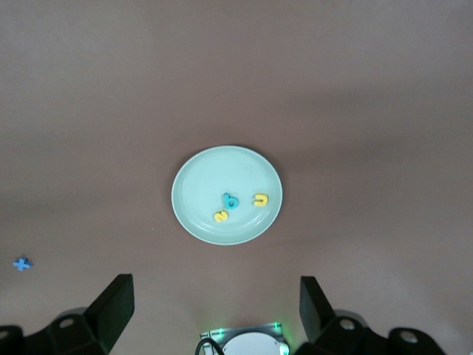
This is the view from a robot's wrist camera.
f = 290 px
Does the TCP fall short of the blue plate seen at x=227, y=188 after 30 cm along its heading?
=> yes
